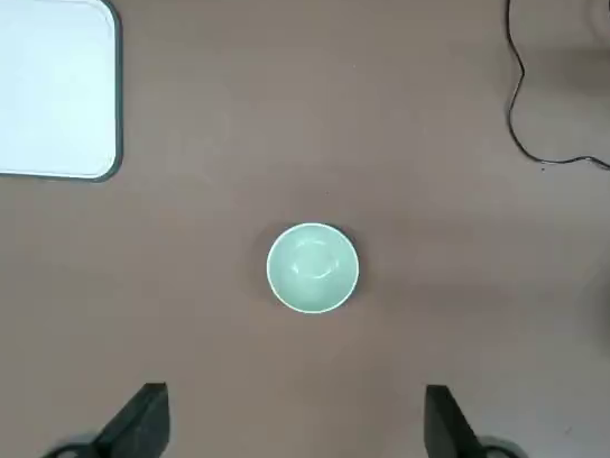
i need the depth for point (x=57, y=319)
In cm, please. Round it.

About 65 cm

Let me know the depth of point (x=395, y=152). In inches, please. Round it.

About 24 in

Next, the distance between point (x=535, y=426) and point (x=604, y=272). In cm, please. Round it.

About 25 cm

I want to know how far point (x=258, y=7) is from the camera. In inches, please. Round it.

About 23 in

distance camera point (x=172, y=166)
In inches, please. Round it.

About 24 in

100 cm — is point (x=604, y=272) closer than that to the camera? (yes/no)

Yes

